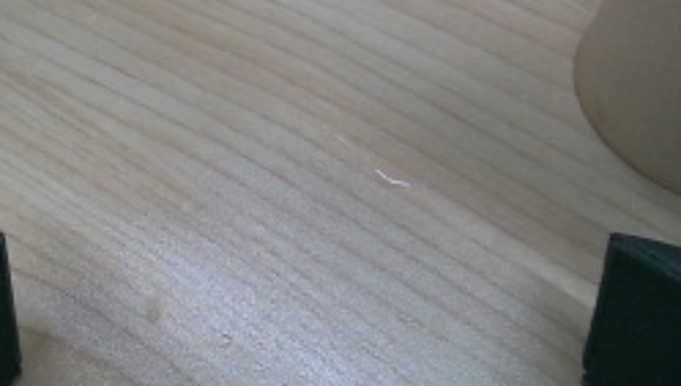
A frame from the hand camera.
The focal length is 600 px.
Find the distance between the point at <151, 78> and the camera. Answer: 12.1 cm
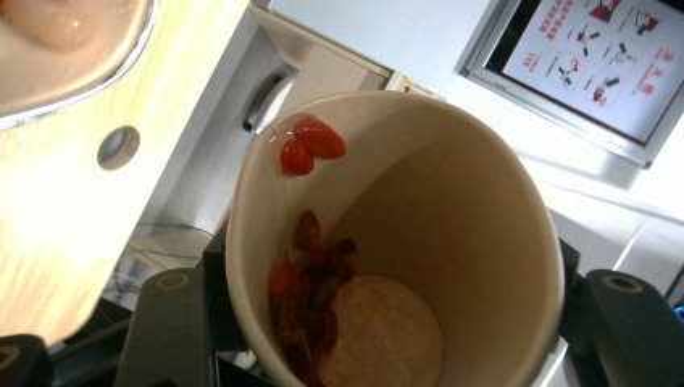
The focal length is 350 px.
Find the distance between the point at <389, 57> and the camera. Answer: 143.2 cm
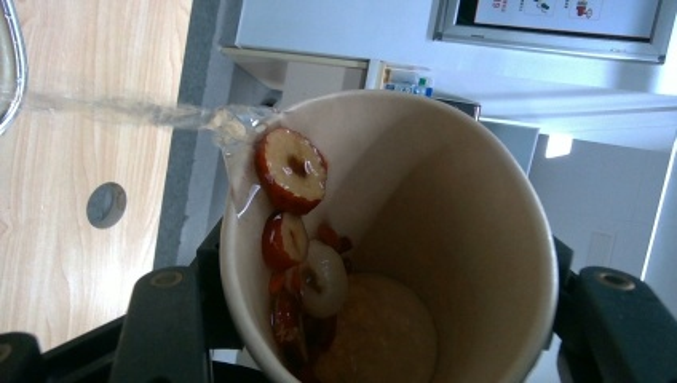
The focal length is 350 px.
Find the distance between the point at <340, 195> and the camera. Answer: 12.7 cm
